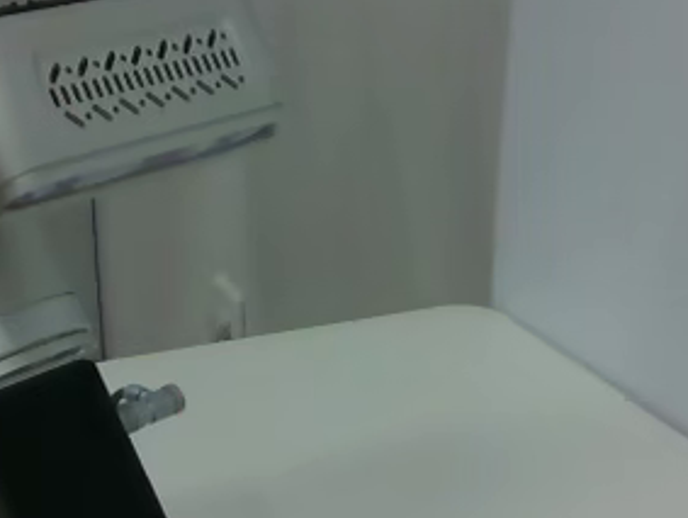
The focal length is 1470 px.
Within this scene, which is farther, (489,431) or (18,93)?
(489,431)

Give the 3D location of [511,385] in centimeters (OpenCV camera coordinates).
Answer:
(8.6, 6.5, 75.9)

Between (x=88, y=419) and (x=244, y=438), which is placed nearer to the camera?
(x=88, y=419)

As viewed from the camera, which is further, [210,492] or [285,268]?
[285,268]

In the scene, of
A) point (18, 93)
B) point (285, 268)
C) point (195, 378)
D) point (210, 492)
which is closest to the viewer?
point (18, 93)

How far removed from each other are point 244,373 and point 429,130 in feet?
1.651

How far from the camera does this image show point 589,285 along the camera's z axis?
2.529 feet

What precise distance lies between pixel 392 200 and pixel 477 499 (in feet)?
2.171

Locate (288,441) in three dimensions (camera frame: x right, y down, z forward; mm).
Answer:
(-27, 87, 695)

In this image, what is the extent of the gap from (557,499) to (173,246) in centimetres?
117.8

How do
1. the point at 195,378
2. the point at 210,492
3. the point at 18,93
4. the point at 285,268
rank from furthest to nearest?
1. the point at 285,268
2. the point at 195,378
3. the point at 210,492
4. the point at 18,93

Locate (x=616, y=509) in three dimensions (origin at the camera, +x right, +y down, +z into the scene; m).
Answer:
(0.120, 0.110, 0.647)

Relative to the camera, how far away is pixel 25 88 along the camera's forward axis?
0.334 m

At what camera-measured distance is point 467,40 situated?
115.5 centimetres

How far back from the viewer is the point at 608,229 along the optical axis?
2.460 feet

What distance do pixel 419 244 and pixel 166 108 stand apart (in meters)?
0.914

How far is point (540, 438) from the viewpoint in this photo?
706 millimetres

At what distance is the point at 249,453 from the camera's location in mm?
684

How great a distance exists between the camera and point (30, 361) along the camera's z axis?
0.366 meters

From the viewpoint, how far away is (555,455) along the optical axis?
691mm

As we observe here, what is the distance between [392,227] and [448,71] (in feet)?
0.560

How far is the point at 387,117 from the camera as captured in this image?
1281 millimetres

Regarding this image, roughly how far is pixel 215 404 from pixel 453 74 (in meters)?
0.523
